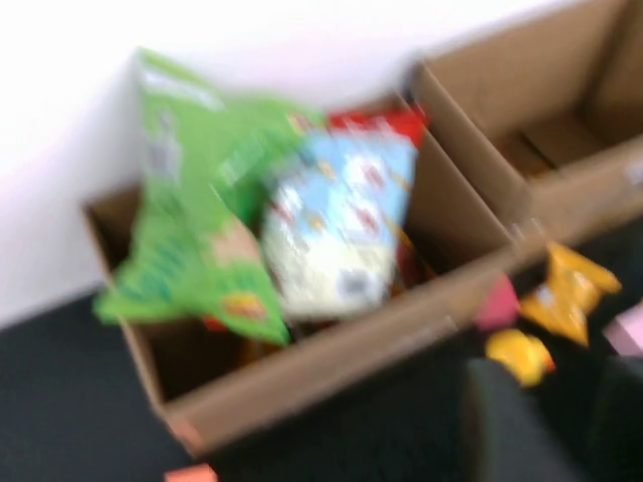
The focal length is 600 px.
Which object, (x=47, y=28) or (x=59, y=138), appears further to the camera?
(x=59, y=138)

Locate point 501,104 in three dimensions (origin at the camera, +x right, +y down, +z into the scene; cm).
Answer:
(21.7, -17.0, 71.8)

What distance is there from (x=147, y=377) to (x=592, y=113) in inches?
25.00

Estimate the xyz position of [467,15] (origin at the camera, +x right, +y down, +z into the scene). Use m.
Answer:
(0.144, -0.224, 0.586)

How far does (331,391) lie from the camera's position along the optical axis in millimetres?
580

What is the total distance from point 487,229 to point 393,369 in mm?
170

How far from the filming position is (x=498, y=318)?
2.080 ft

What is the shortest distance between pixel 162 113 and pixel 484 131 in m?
0.459

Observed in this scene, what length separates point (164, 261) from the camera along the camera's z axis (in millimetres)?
416

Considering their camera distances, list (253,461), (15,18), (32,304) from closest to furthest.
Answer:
(15,18) < (253,461) < (32,304)

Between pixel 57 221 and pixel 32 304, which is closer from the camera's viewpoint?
pixel 57 221

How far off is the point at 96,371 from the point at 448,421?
1.115 ft

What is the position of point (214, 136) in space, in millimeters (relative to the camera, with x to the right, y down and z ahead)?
(-67, -74, 397)

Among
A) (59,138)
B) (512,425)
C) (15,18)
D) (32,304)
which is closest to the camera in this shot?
(512,425)

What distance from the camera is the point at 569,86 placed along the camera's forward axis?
0.750m

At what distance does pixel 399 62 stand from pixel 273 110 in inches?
7.54

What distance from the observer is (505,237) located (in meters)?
0.510

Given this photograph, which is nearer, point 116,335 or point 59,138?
point 59,138

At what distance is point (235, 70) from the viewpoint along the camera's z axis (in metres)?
0.504

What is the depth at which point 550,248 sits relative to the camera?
2.187ft

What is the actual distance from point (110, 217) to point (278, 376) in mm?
219

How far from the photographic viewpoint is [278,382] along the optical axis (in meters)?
0.479

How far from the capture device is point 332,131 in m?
0.471
